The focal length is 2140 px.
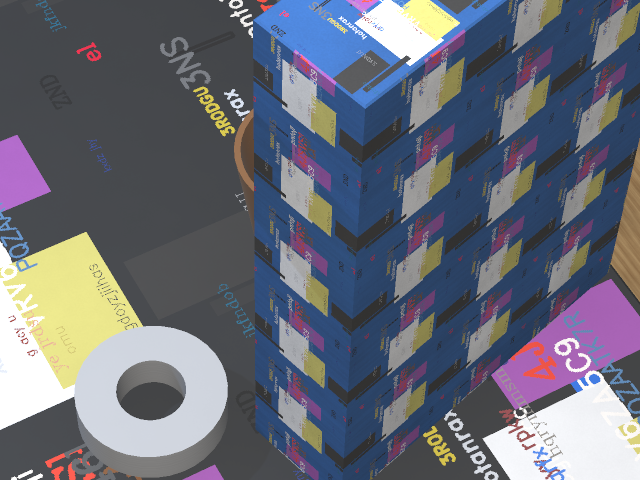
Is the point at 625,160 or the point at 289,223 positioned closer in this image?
the point at 289,223

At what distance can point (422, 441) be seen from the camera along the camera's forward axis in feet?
3.239

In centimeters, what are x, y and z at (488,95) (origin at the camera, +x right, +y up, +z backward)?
(6.3, 5.4, -80.4)

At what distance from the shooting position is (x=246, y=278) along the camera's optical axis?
1.038 m

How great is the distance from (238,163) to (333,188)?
198 mm

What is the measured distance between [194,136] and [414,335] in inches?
9.16

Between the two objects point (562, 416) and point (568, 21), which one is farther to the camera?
point (562, 416)

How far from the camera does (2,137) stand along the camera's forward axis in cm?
108.5

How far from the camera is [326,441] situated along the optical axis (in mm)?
933

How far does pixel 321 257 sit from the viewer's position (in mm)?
828

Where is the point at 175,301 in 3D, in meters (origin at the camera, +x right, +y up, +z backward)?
(-0.070, -0.030, -1.029)

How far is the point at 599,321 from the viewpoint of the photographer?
1.028 metres

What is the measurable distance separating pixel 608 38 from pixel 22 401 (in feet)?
1.078

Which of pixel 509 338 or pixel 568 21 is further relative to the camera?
pixel 509 338

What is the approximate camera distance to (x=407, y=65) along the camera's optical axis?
2.440 ft

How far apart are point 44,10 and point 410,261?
0.364 m

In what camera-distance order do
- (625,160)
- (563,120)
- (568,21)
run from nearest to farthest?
(568,21)
(563,120)
(625,160)

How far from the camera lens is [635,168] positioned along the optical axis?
2020mm

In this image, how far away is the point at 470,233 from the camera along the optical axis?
0.877 meters

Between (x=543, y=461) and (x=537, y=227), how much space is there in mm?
119

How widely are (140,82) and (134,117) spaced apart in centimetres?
2.3

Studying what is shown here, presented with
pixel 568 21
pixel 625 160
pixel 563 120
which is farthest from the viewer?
pixel 625 160

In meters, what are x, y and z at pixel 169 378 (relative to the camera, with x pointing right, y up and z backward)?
(-0.070, -0.065, -0.996)
